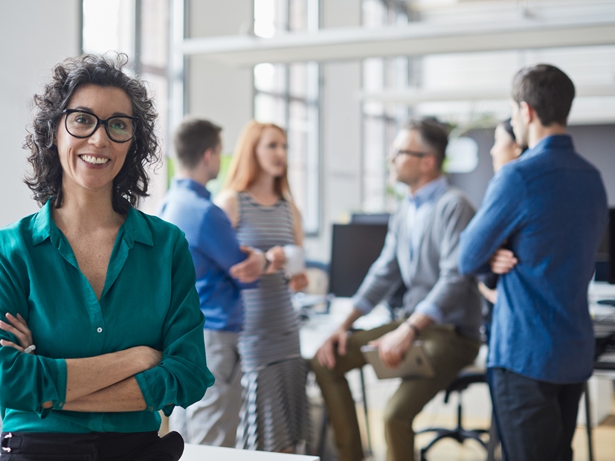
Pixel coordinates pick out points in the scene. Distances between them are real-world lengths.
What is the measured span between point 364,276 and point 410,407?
1239 mm

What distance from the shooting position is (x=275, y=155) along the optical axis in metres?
3.18

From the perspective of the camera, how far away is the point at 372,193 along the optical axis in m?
10.7

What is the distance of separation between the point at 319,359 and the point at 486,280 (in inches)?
45.7

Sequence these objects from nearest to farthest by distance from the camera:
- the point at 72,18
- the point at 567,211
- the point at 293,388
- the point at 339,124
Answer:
the point at 567,211 < the point at 293,388 < the point at 72,18 < the point at 339,124

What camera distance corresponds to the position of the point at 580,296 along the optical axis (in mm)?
2459

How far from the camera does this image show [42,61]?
14.6ft

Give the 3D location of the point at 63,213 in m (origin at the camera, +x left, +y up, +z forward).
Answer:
(0.52, 0.04, 1.63)

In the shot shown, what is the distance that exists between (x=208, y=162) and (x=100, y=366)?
1.63m

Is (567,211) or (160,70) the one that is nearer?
(567,211)

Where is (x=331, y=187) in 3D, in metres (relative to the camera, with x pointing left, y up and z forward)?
(-0.29, 0.52, 9.50)

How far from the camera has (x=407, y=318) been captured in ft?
11.5

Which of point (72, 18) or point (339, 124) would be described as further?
point (339, 124)

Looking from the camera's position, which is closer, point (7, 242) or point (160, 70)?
point (7, 242)

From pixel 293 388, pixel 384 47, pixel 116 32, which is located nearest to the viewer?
pixel 293 388

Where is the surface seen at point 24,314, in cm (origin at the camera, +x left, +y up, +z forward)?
(56, -16, 152)

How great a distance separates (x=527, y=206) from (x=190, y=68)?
453 cm

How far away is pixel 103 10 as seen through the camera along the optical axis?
538 cm

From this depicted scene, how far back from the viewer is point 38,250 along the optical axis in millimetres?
1549

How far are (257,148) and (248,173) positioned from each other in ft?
0.38

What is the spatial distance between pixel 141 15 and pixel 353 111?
4343 millimetres

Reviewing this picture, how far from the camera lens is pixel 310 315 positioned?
4.66 m

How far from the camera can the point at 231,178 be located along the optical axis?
3244 mm
